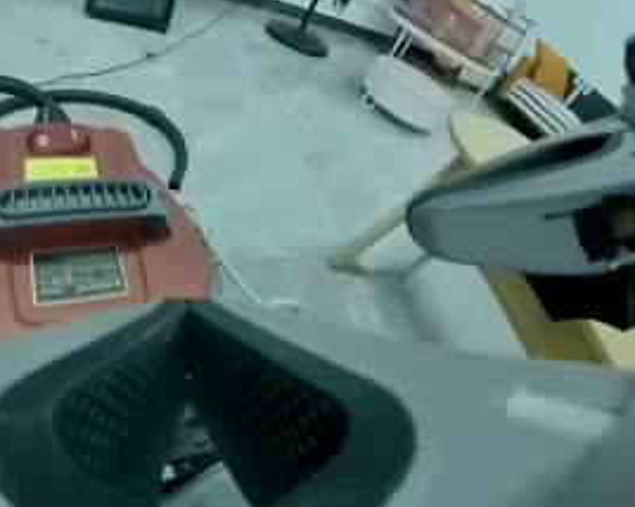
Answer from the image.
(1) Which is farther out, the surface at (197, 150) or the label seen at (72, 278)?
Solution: the surface at (197, 150)
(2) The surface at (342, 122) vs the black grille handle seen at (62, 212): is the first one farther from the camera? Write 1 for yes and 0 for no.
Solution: 1
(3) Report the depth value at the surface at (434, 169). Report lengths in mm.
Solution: approx. 1682 millimetres
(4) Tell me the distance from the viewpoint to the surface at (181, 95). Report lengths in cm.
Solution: approx. 107.8 centimetres
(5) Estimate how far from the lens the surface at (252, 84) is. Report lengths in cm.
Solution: approx. 135.8 centimetres
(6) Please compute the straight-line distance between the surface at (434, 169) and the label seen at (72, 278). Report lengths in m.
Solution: approx. 1.679 metres
